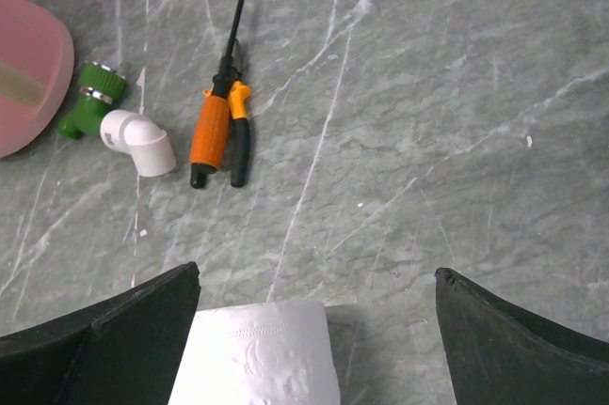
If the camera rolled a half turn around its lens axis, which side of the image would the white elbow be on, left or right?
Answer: right
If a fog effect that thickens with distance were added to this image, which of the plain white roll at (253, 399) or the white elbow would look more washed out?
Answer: the white elbow
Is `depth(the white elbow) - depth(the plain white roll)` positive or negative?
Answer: positive
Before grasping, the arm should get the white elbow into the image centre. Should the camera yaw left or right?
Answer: left
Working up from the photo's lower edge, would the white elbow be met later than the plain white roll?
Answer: yes
